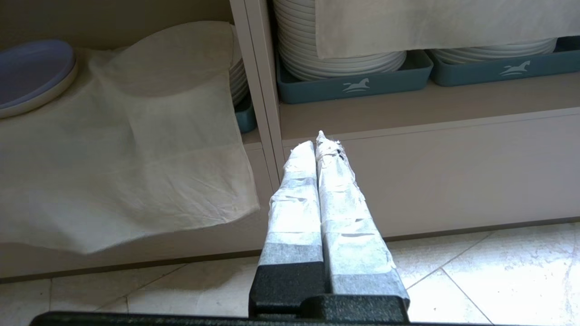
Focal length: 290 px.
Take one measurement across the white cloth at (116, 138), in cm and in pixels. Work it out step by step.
Actual span ≈ 35.3 cm
Edge pixels: (97, 51), (138, 238)
Span in the image = sqrt((138 - 97)^2 + (238 - 51)^2) = 191 px
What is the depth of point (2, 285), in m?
0.753
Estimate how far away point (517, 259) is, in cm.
67.8
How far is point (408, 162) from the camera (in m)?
0.494
